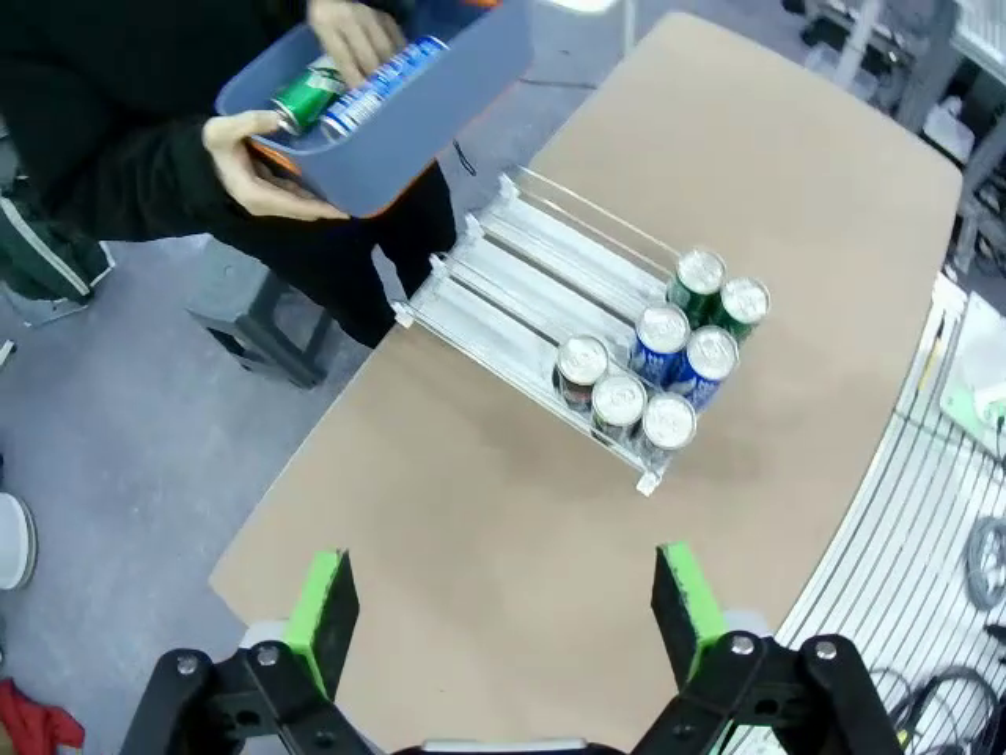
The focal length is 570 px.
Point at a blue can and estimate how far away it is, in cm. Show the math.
Pixel: (662, 329)
Opposite edges: (635, 337), (682, 351)
Size in the image = sqrt((682 - 635)^2 + (351 - 337)^2) = 49 px
Physical size ≈ 4.7 cm
Depth = focal length * physical size / size in the image = 570 * 4.7 / 49 = 54.7 cm
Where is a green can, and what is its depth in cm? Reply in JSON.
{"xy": [305, 98], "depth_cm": 43.3}
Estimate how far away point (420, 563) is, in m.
0.626
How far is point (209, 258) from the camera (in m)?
1.359
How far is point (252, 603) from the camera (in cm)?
62.9
